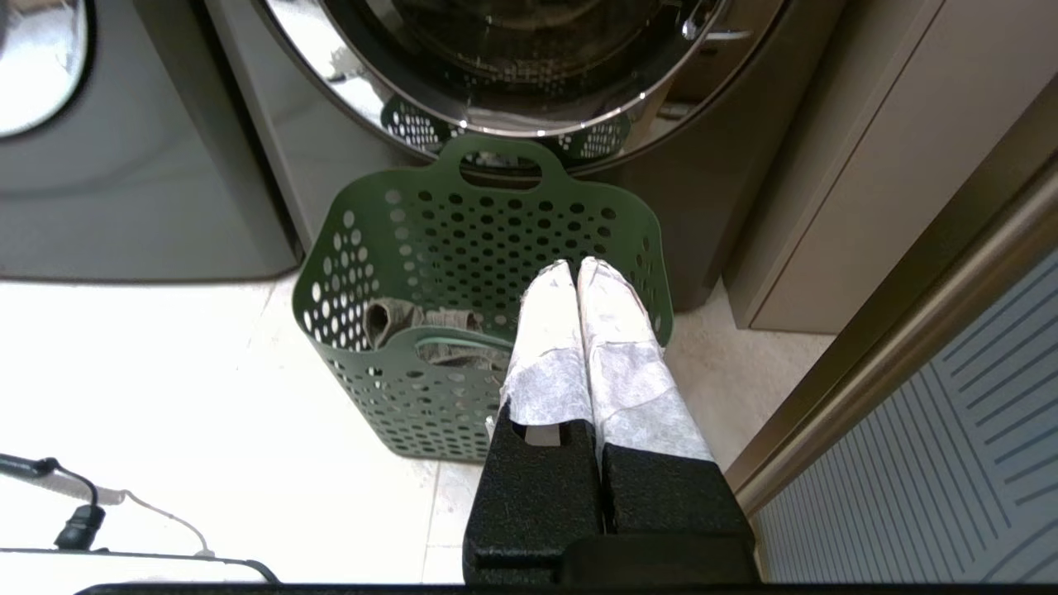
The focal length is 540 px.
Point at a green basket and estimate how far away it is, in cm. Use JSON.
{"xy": [442, 242], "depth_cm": 73.2}
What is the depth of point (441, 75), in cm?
59.0
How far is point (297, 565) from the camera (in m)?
0.65
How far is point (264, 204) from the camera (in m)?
0.81
